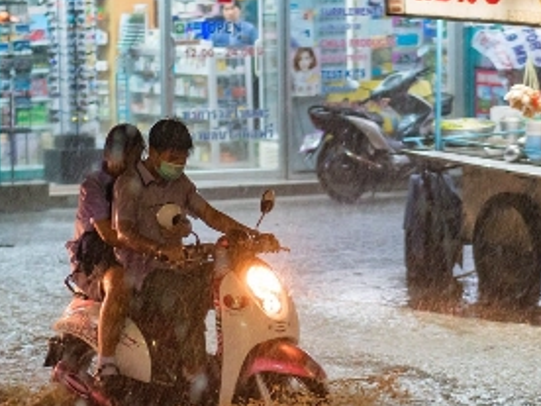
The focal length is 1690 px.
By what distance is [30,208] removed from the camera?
17.2 m

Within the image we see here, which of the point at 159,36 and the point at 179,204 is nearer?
the point at 179,204

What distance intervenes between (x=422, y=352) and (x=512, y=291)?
180 centimetres

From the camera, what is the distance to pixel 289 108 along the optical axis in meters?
18.8

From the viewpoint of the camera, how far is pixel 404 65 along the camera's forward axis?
63.2ft

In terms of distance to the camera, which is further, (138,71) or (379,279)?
(138,71)

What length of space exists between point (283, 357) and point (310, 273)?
5.55 m

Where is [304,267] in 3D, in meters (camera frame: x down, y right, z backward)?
(0.53, 0.28, -13.74)

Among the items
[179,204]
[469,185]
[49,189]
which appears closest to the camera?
[179,204]

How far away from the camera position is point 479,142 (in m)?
13.4

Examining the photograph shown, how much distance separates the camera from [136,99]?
60.6 feet

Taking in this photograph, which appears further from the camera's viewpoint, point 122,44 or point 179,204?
point 122,44

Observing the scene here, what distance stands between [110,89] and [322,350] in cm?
825

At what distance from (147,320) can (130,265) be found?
1.11 ft

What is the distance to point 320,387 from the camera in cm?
799

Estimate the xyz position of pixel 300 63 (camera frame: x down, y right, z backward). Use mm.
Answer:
(-1545, 337, -18778)

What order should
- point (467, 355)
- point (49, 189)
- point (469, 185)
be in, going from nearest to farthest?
point (467, 355) → point (469, 185) → point (49, 189)

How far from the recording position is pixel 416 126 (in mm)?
18362

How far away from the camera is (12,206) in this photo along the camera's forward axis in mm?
17155

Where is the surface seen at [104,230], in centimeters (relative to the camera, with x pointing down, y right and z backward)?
(14, -84, -856)

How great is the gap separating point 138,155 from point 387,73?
10886 millimetres

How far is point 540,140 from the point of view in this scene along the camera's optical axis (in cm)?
1259

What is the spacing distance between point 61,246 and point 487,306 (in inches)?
171
